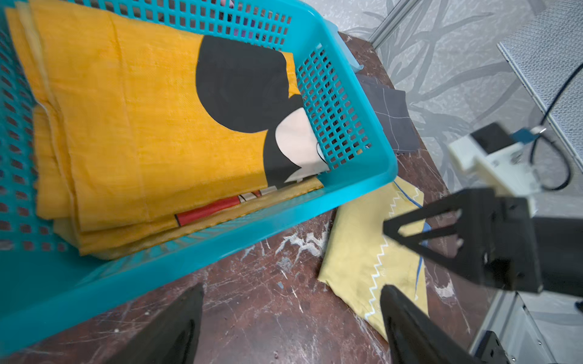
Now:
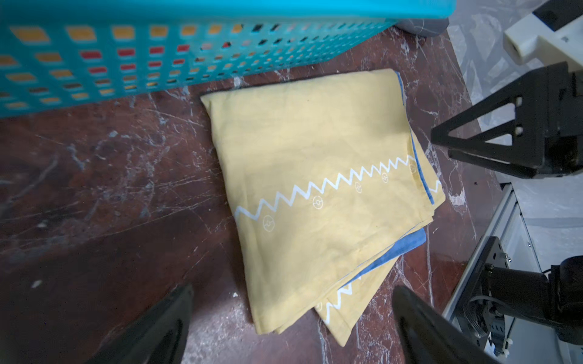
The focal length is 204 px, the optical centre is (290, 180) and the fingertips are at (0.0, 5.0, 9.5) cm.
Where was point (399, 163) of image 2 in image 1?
[383, 247]
